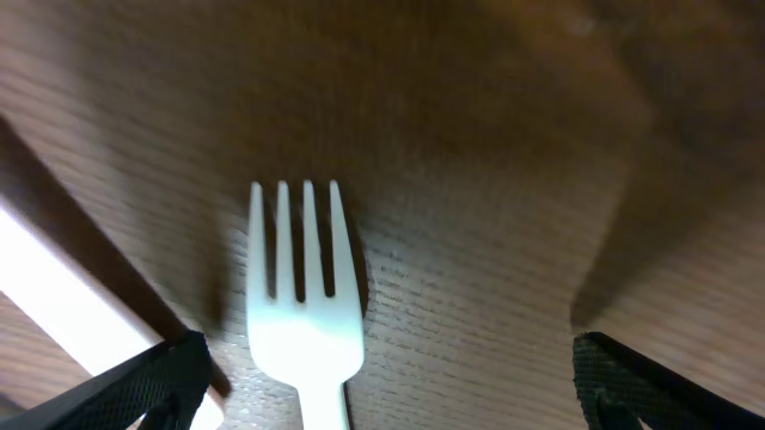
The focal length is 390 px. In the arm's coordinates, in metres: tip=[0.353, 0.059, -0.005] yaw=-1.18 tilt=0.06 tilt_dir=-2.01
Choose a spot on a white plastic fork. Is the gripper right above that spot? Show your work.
White plastic fork: pixel (306, 335)
Spot straight below the gripper: (381, 332)
Error right in the picture ≈ -0.016 m
Error up in the picture ≈ 0.010 m
Picture right, in the arm's axes = (cos(yaw), sin(yaw)) = (cos(-1.18), sin(-1.18)) = (0.381, -0.925)
Picture up, in the arm's axes = (-sin(yaw), cos(yaw)) = (0.925, 0.381)
Move = error right * picture right + error up * picture up = -0.016 * (0.381, -0.925) + 0.010 * (0.925, 0.381) = (0.003, 0.019) m
New position = tip + move = (0.353, 0.059) + (0.003, 0.019) = (0.356, 0.078) m
Length of the move = sqrt(0.003^2 + 0.019^2) = 0.019 m
Lined up (within 0.02 m)? 0.019 < 0.02, so yes
